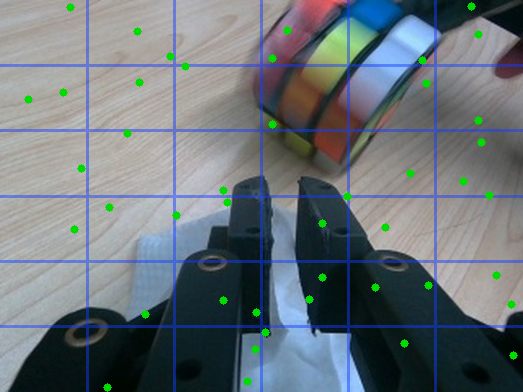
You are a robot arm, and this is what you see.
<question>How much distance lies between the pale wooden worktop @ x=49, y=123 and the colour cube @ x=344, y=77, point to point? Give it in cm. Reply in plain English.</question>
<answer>Straight-line distance, the pale wooden worktop @ x=49, y=123 to the colour cube @ x=344, y=77: 13.7 centimetres.</answer>
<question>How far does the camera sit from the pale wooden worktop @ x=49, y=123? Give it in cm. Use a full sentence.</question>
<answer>The pale wooden worktop @ x=49, y=123 has a depth from the camera of 16.6 centimetres.</answer>
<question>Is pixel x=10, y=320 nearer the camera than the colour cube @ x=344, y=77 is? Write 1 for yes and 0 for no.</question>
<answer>1</answer>
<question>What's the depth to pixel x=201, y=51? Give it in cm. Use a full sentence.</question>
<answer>From the lens, pixel x=201, y=51 is about 22.3 centimetres away.</answer>
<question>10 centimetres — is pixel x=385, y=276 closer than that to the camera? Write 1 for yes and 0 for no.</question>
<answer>1</answer>
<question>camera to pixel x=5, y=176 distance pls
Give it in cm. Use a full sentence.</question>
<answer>From the lens, pixel x=5, y=176 is about 14.5 centimetres away.</answer>
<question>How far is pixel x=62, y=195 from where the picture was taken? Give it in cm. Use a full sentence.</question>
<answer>Measured from the camera, pixel x=62, y=195 is 14.6 centimetres away.</answer>
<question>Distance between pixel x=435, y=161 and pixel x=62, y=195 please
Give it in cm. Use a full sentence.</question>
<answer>Between pixel x=435, y=161 and pixel x=62, y=195, the distance is 19.4 centimetres.</answer>
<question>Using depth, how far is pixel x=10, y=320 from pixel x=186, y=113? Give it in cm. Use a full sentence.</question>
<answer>In the real scene, pixel x=10, y=320 and pixel x=186, y=113 are separated by 12.1 centimetres, point to point.</answer>
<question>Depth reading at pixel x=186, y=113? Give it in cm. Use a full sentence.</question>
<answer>Pixel x=186, y=113 lies at roughly 18.8 centimetres from the camera.</answer>
